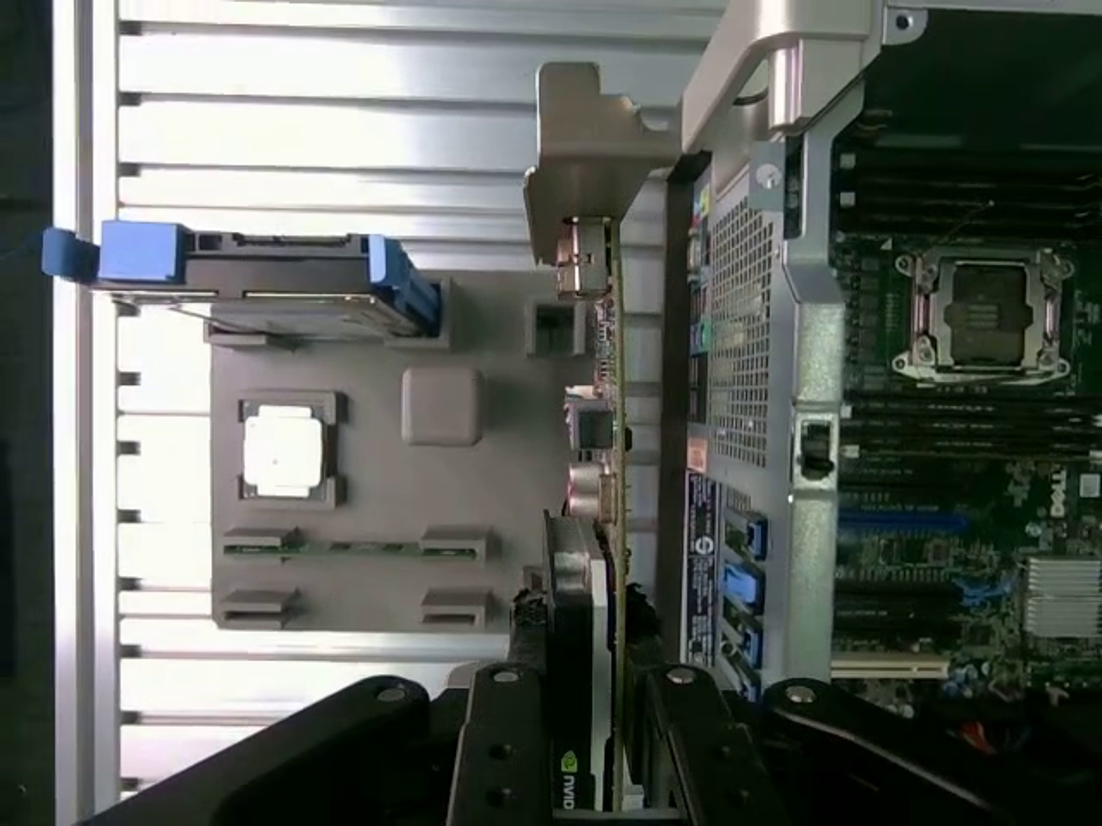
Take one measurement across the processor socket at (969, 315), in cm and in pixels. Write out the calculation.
Physical span ~ 8.4 cm
Endpoints: (911, 314), (1059, 317)
Span in the image = sqrt((1059 - 911)**2 + (317 - 314)**2) = 148 px
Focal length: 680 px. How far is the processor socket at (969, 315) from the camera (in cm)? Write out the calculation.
Distance = focal length * physical span / span in the image = 680 * 8.4 / 148 = 38.6 cm
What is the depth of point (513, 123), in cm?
38.8
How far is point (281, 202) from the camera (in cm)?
38.9
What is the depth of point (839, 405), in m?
0.23
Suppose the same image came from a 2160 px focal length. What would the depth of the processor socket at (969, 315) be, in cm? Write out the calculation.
Distance = focal length * physical span / span in the image = 2160 * 8.4 / 148 = 122.6 cm
